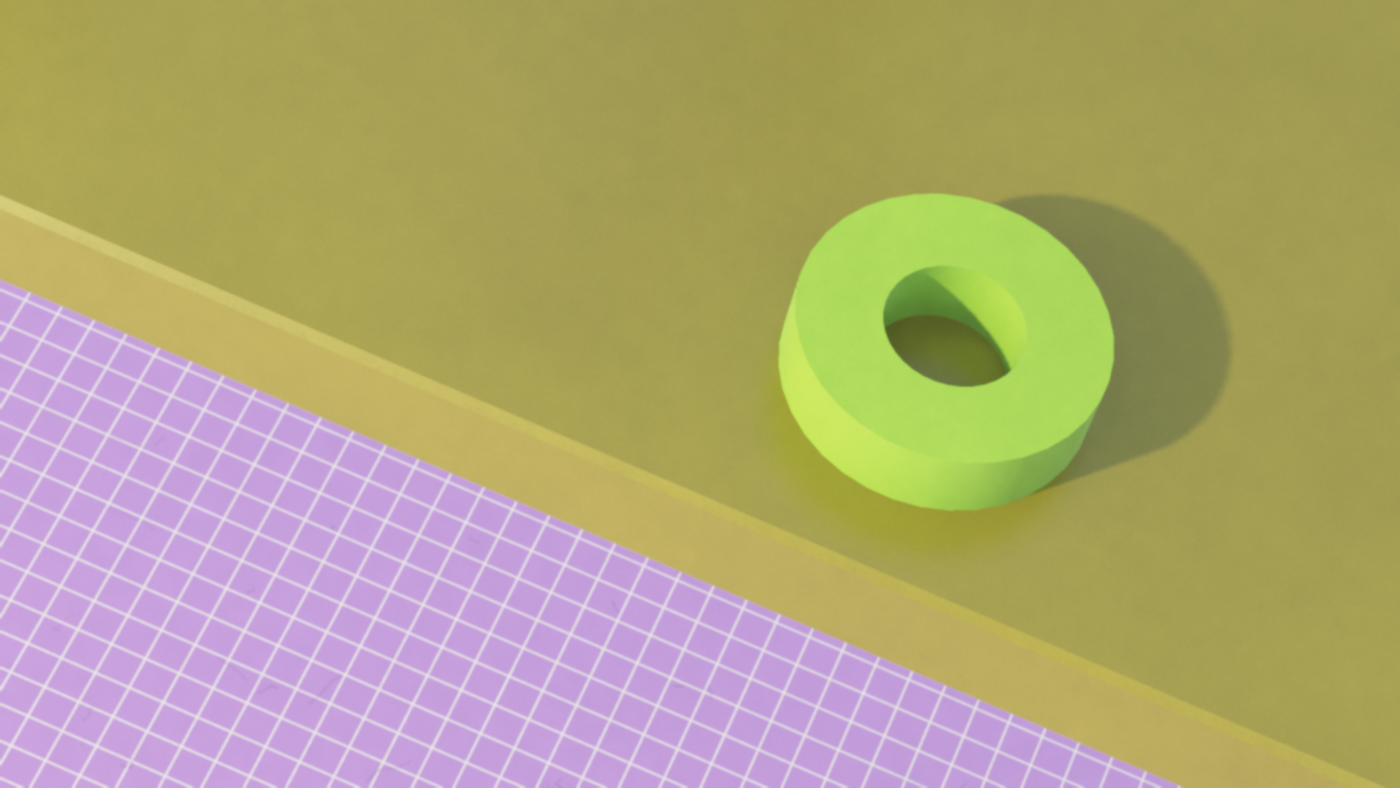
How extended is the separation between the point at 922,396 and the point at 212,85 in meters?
0.175

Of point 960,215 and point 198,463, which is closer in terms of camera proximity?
point 960,215

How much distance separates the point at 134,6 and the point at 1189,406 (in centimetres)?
25.2

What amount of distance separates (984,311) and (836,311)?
0.129 ft

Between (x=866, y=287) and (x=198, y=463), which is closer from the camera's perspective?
(x=866, y=287)

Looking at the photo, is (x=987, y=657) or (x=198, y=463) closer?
(x=987, y=657)

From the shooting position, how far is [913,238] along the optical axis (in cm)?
97.9

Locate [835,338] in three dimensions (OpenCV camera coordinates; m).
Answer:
(0.029, -0.012, 0.960)

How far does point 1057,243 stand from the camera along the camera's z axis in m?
0.985

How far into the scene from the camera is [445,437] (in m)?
0.970

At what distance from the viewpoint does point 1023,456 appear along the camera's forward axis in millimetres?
951

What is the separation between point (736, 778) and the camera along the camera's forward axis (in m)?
1.925

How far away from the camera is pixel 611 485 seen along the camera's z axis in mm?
961

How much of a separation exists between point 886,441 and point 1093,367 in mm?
52

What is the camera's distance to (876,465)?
0.955 meters

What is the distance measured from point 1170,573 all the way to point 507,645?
998 millimetres

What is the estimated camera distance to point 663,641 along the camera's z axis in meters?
1.957

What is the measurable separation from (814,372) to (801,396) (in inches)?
0.43

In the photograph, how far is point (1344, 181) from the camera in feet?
3.390

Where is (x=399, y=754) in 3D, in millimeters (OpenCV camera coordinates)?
(-128, 154, 1903)

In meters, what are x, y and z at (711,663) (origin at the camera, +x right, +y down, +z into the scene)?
(0.005, 0.118, 1.955)
